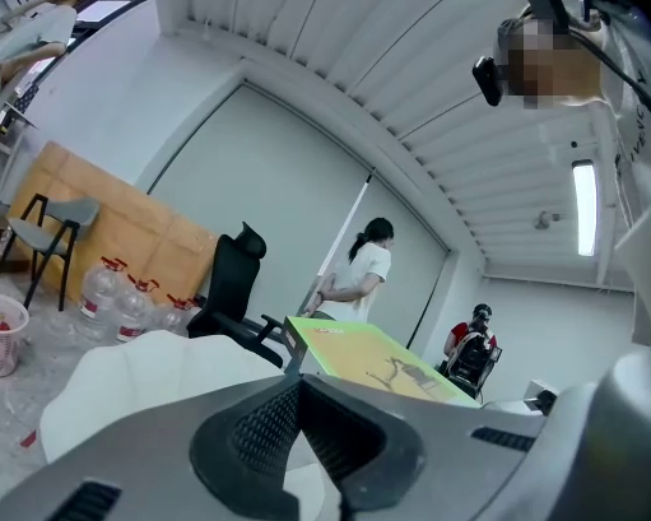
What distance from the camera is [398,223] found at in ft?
7.261

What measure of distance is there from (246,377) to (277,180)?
154.9 centimetres

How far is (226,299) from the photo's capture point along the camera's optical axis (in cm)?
98.9

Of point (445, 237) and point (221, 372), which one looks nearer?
point (221, 372)

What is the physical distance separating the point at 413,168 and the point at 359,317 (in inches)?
74.10

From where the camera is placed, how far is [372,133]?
1794 millimetres

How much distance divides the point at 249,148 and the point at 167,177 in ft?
2.397

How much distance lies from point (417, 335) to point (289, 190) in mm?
2273

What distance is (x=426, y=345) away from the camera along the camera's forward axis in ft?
7.045

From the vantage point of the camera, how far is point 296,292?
1.644 meters

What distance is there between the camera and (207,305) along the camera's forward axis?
2.780 ft

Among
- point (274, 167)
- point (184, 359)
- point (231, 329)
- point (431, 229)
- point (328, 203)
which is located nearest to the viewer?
point (184, 359)

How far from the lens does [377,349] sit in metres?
0.199

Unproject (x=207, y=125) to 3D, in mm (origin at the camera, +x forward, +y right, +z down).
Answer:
(1348, -987, -1230)

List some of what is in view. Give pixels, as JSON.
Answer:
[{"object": "ceiling strip light", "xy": [585, 208]}]

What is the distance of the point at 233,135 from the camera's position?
1.456m

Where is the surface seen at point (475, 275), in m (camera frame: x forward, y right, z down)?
(2.735, 2.403, 0.183)

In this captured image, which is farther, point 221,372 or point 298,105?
point 298,105
